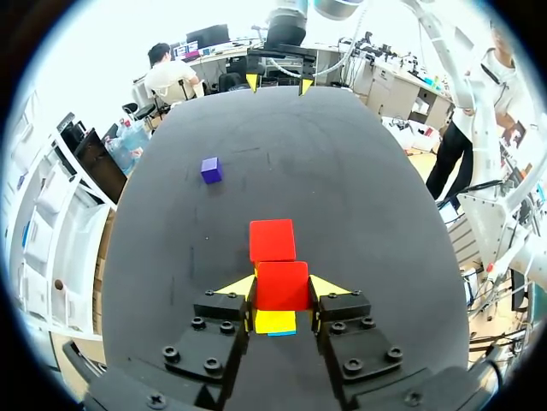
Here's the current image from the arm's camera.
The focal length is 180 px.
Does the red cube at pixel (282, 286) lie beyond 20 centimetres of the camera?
No
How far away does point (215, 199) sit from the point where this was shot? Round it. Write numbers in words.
Twenty-nine centimetres
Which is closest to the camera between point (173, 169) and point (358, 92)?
Point (173, 169)
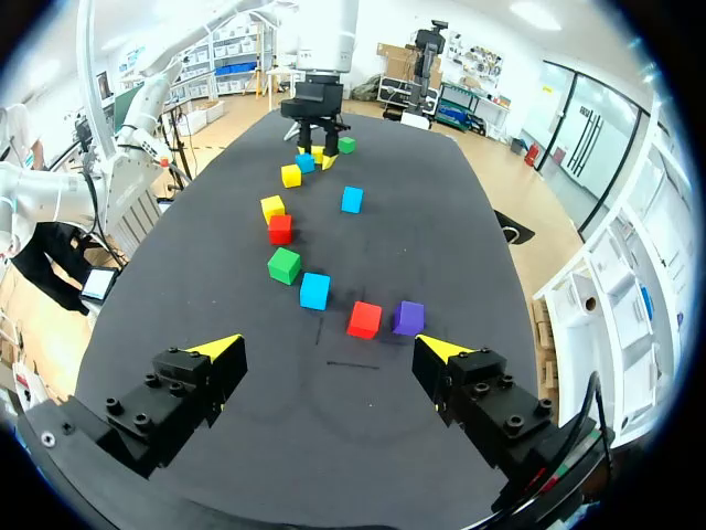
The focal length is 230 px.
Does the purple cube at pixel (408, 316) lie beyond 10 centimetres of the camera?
Yes
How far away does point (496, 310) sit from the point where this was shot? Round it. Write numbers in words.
Twenty-eight centimetres
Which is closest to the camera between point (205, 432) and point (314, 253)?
Point (205, 432)
